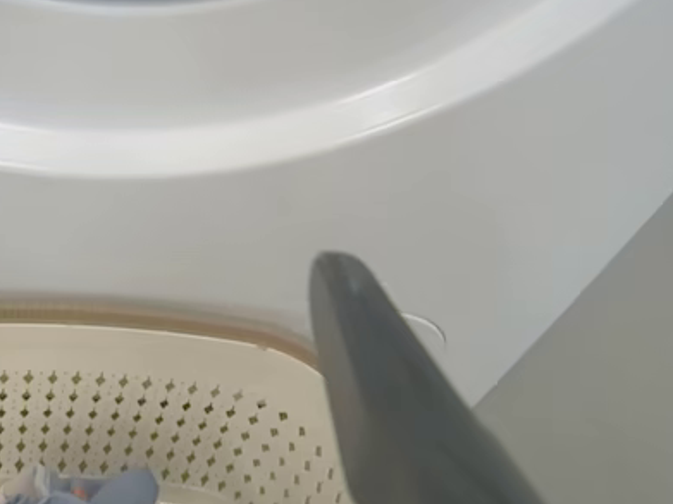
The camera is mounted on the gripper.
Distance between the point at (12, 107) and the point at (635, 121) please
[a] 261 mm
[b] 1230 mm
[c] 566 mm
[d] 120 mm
[a] 261 mm
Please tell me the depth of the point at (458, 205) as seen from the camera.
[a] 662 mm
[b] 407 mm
[b] 407 mm
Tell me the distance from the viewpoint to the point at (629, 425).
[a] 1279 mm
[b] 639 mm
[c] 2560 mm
[b] 639 mm
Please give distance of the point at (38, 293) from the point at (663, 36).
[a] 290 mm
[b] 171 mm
[a] 290 mm
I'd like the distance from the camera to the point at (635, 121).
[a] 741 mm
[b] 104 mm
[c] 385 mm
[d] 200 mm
[c] 385 mm
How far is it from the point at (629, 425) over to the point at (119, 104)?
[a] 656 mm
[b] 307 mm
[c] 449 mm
[c] 449 mm
